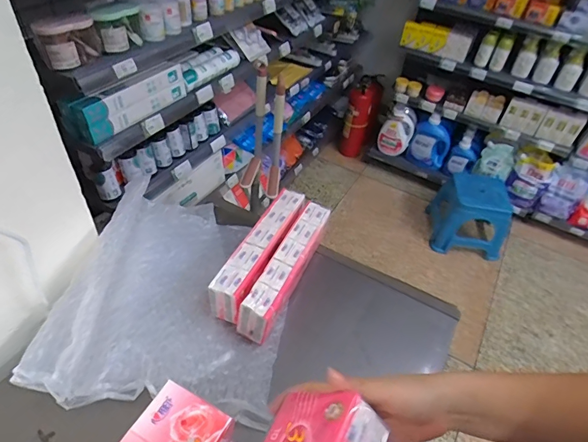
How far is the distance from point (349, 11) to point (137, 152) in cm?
145.5

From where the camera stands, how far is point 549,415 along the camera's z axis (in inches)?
13.36

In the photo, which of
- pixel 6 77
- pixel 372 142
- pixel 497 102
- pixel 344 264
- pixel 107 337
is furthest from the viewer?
pixel 372 142

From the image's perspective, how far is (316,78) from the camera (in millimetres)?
2135

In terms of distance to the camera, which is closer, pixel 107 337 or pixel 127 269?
pixel 107 337

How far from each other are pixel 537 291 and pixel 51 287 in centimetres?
196.6

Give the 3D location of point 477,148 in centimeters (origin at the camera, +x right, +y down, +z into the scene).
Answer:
(100.0, -39.3, 222.7)

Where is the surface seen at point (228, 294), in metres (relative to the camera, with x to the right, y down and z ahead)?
(-0.097, 0.108, 0.604)

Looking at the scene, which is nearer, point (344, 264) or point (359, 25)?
point (344, 264)

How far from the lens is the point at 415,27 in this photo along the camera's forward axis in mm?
2178

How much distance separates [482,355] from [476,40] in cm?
156.2

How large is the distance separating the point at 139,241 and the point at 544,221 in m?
2.113

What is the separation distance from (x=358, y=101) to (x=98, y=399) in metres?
2.254

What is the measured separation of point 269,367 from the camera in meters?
0.603

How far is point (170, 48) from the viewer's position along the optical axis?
1.120m

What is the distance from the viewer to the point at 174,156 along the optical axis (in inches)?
51.19

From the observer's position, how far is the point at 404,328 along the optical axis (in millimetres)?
706

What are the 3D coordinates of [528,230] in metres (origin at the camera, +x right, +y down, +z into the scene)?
(1.225, 0.049, 2.131)

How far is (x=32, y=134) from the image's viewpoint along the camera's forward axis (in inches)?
21.67

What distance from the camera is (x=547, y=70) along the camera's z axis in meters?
1.877

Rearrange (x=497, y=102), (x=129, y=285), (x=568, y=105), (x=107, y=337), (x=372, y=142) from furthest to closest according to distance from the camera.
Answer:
1. (x=372, y=142)
2. (x=497, y=102)
3. (x=568, y=105)
4. (x=129, y=285)
5. (x=107, y=337)

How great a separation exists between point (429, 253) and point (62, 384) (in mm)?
1775

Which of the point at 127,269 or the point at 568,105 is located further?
the point at 568,105
